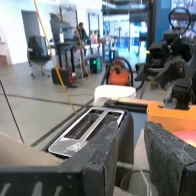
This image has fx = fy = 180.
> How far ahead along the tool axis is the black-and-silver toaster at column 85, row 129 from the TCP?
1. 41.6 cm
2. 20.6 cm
2
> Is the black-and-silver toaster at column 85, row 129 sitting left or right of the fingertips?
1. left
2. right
1
